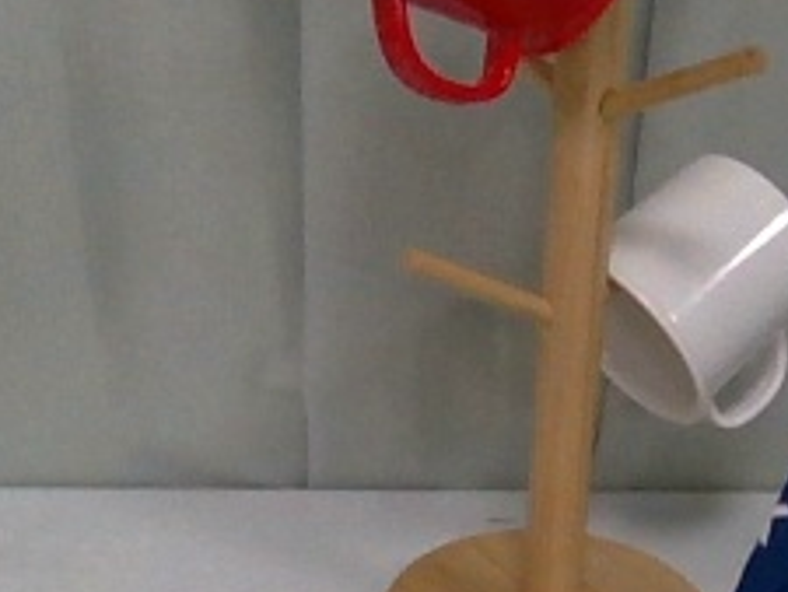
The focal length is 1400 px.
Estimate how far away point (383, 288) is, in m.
0.553
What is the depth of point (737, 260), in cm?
46.3
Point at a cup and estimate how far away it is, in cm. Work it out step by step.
Position in the image: (712, 260)
Edges: (662, 415), (745, 166)
Apparent size = √((745 − 662)² + (415 − 166)²) = 262 px
Real size ≈ 8.9 cm
Distance = focal length × real size / apparent size = 1400 × 8.9 / 262 = 47.6 cm
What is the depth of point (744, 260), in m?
0.464
